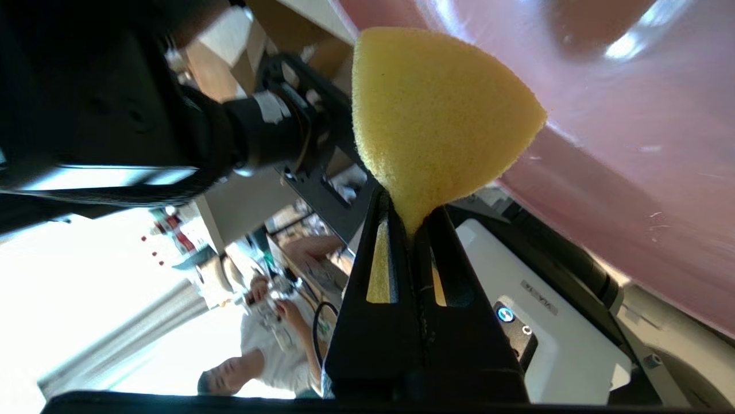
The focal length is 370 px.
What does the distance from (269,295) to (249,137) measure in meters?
1.70

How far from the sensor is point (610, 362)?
308 millimetres

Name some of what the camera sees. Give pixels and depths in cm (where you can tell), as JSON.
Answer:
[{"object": "sponge", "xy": [437, 109]}, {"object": "plate", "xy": [631, 126], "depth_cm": 18.8}]

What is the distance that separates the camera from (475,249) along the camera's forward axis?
35.6cm

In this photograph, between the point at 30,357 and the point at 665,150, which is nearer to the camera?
the point at 665,150

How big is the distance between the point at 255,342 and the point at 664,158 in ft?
6.40

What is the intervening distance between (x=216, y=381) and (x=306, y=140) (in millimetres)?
1735

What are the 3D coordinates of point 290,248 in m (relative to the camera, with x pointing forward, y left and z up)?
(1.859, 0.404, -0.204)

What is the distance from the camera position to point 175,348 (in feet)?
10.83

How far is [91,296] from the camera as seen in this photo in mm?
3092

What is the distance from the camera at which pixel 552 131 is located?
21.8cm

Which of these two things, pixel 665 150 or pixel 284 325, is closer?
pixel 665 150

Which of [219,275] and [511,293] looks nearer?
[511,293]

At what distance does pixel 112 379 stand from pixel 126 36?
3.99 metres

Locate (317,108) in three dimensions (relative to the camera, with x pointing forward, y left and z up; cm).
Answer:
(40.9, 5.9, 10.9)

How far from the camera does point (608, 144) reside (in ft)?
0.66

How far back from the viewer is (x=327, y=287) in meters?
1.69

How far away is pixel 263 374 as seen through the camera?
1824 mm
